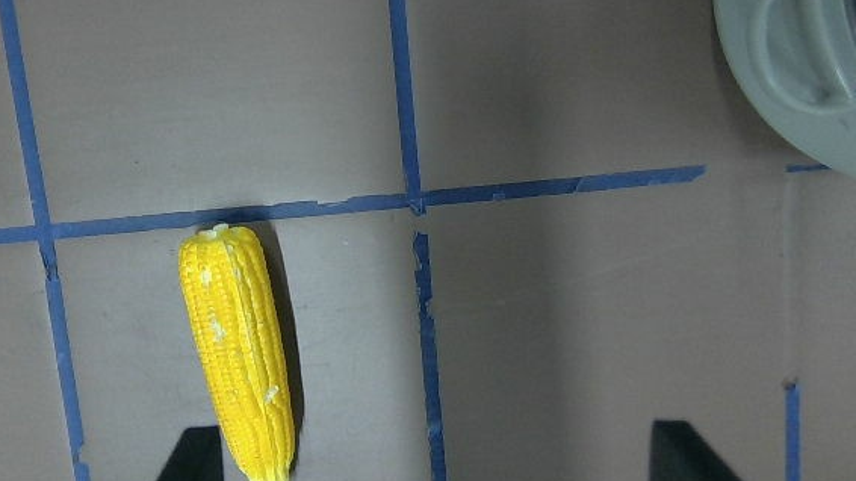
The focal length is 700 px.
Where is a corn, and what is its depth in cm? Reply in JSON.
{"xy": [226, 285], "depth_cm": 40.9}
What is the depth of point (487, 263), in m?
0.46
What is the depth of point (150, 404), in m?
0.47
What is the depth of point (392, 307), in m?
0.46
